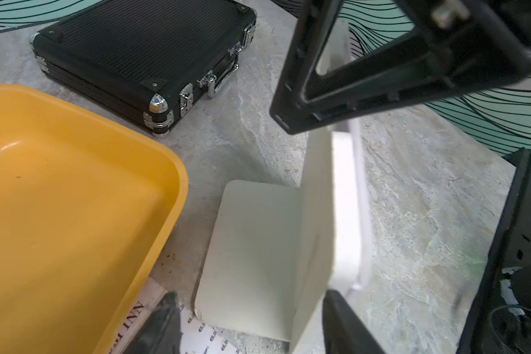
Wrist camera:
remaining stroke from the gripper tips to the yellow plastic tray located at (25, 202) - 16.4 cm.
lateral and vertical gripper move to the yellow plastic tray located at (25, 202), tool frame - 23.3 cm left, 8.8 cm down.
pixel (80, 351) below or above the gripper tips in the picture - Below.
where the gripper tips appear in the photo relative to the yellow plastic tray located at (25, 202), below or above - Below.
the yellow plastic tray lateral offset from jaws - 23.3 cm left.
